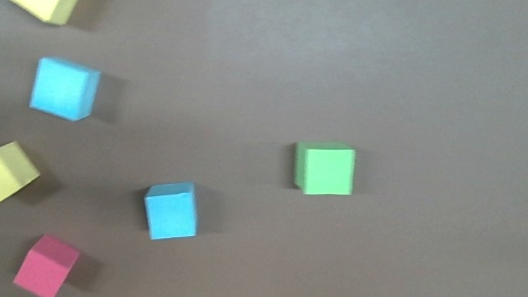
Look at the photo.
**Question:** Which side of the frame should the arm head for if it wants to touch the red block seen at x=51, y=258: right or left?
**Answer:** left

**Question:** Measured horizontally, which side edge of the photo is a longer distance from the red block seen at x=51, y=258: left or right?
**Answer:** right

